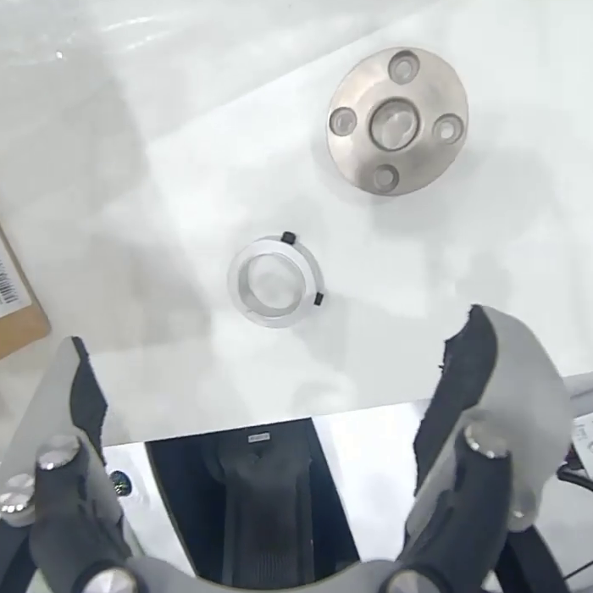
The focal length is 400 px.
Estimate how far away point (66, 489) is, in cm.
7.6
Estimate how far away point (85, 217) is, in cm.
25.0
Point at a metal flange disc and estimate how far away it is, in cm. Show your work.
Location: (398, 121)
Edge pixels: (343, 174), (451, 67)
Size in pixels = √((451 − 343)² + (174 − 67)²) = 152 px
Physical size ≈ 5.7 cm
Distance = focal length × physical size ÷ size in pixels = 400 × 5.7 ÷ 152 = 15.0 cm
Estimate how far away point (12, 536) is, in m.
0.074
